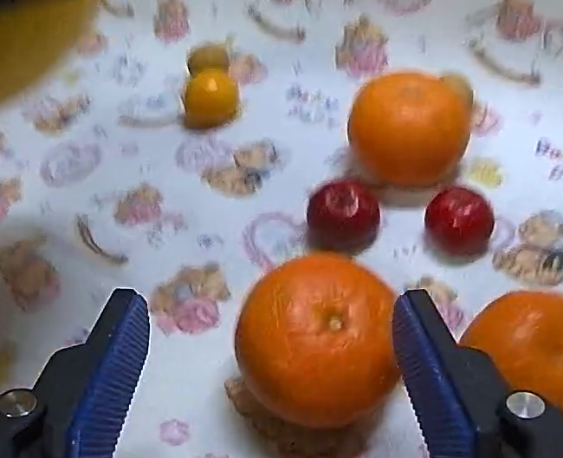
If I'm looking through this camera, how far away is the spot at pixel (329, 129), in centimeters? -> Approximately 25.1 cm.
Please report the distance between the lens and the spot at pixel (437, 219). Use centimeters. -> I'd estimate 18.6 cm.
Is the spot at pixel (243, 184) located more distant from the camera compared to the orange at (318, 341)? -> yes
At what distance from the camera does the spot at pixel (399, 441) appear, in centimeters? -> The depth is 14.7 cm.
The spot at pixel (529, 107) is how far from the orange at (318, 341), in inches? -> Around 6.8 in.
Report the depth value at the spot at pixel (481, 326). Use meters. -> It's roughly 0.134 m from the lens.
